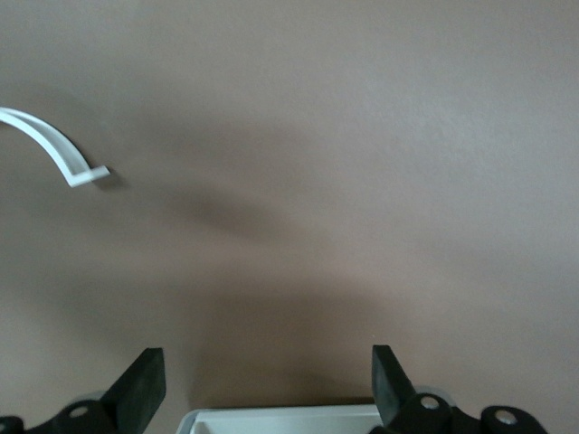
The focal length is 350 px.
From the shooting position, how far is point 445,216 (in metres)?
0.324

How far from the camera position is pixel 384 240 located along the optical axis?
33.3cm

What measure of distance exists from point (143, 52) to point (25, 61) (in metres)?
0.102

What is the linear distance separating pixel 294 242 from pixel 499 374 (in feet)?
0.865

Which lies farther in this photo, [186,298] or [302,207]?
[186,298]

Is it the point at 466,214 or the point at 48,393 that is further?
the point at 48,393

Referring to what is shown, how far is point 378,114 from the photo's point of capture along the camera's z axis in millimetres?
301

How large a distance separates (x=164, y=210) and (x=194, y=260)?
0.057 metres

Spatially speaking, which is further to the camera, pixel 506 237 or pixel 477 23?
pixel 506 237

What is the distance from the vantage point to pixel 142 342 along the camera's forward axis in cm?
37.4

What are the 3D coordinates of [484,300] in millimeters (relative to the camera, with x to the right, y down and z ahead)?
(191, 80, 347)

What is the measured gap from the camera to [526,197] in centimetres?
31.7

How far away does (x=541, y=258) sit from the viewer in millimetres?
332

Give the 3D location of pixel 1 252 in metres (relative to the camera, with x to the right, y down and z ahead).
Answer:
(-0.292, 0.032, 0.348)

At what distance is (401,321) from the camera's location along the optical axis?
0.356 metres

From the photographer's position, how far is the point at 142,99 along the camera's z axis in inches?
11.92

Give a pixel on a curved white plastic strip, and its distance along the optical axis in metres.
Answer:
(55, 149), 0.293 metres

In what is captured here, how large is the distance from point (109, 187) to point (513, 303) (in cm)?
40.9
